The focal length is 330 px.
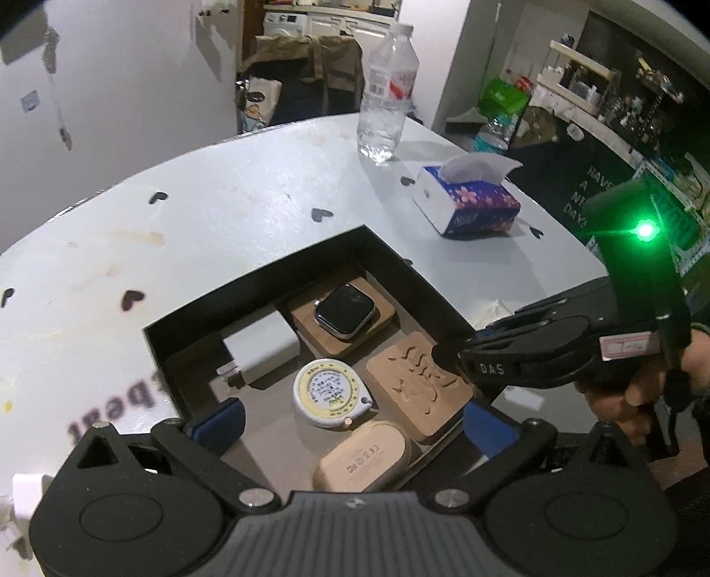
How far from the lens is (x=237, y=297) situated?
0.776 feet

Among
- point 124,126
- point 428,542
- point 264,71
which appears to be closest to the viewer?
point 428,542

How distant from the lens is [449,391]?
251 millimetres

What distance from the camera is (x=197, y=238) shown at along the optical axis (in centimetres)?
33.1

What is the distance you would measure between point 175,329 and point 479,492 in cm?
21.7

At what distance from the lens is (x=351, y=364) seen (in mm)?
274

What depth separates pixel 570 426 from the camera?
0.27m

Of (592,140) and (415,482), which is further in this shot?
(592,140)

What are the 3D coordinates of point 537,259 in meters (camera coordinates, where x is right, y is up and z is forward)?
(0.253, 0.090, 0.402)

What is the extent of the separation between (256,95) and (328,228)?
2.786 feet

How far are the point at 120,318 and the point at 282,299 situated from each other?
0.17 meters

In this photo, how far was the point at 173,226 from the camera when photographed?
337 mm

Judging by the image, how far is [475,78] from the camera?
4.383ft

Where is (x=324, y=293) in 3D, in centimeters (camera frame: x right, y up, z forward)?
(-2.6, 2.7, 28.5)

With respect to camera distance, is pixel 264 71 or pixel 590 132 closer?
pixel 264 71

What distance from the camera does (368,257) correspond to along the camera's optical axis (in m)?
0.29

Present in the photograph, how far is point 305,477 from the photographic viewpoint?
0.22m

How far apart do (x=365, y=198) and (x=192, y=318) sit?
0.28 m

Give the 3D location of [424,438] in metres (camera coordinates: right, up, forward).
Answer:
(0.051, -0.083, 0.228)

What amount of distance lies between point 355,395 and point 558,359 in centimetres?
15.1

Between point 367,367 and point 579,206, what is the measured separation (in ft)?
4.96

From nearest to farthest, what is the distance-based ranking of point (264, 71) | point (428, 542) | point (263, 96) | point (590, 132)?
1. point (428, 542)
2. point (264, 71)
3. point (263, 96)
4. point (590, 132)

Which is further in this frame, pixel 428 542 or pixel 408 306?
pixel 408 306
